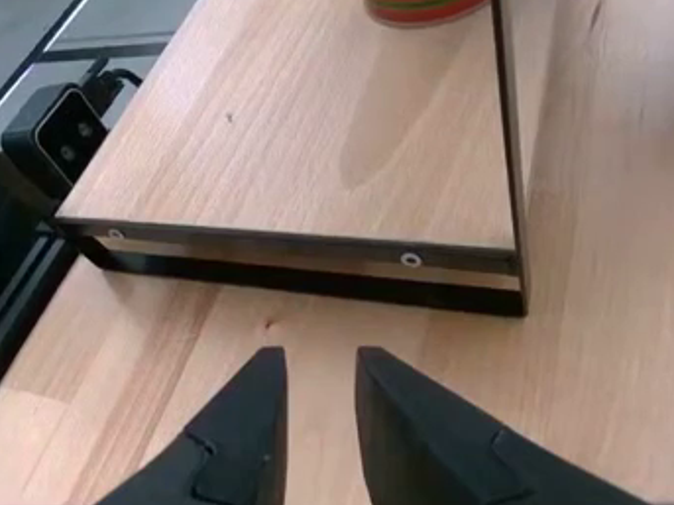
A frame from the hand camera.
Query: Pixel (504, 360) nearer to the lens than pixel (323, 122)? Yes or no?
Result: yes
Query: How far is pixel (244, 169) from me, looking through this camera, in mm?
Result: 265
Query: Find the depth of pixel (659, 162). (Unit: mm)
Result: 276
